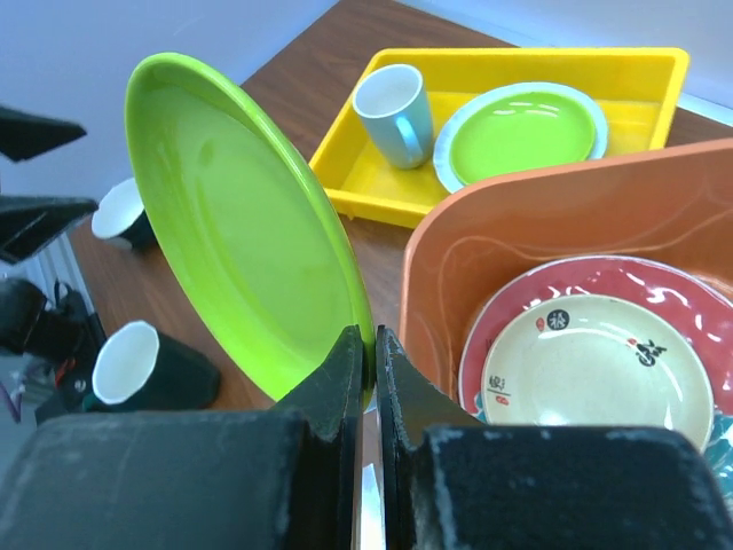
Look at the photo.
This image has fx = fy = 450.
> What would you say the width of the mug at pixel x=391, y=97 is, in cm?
Approximately 7.4 centimeters.
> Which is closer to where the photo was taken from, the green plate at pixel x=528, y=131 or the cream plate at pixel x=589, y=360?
The cream plate.
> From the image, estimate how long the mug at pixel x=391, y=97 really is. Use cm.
Approximately 11.6 centimeters.
